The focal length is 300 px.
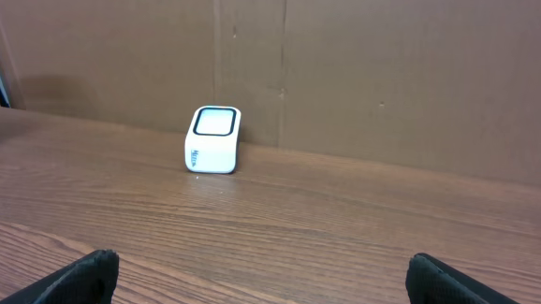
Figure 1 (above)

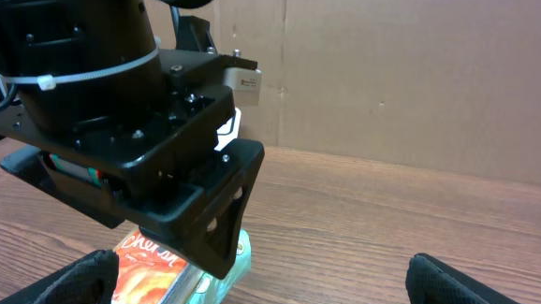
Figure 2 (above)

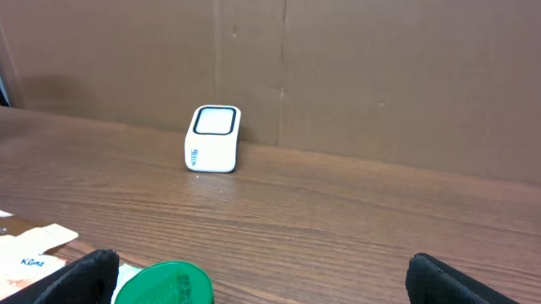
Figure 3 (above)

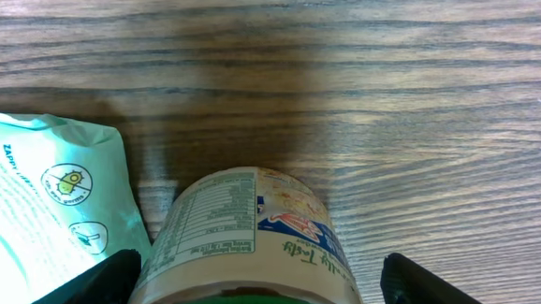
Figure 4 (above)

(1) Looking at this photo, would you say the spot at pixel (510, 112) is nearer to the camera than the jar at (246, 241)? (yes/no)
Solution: No
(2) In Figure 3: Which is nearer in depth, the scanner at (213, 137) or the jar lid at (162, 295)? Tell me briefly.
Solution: the jar lid
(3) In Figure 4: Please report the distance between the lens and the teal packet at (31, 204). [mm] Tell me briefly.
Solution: Maybe 87 millimetres.
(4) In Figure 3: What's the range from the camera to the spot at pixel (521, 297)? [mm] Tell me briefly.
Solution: That's 320 millimetres.
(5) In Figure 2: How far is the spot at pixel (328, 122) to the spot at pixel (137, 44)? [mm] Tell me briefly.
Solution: Straight line: 523 millimetres.
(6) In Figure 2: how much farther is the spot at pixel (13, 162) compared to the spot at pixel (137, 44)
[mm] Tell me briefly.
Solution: Depth difference is 39 millimetres.
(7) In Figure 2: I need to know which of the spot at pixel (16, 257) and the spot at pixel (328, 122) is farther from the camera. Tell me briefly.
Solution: The farther one is the spot at pixel (328, 122).
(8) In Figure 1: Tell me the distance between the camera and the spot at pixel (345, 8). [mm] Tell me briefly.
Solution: It's roughly 524 millimetres from the lens.
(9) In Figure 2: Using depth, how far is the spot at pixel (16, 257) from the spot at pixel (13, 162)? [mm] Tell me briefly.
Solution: 267 millimetres or so.
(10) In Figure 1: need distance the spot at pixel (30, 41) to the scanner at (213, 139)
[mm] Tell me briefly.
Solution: Around 622 millimetres, point to point.
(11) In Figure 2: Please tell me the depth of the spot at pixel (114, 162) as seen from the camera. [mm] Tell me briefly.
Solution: The spot at pixel (114, 162) sits about 97 millimetres away.
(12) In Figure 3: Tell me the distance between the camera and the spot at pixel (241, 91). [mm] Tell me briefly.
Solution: Maybe 636 millimetres.
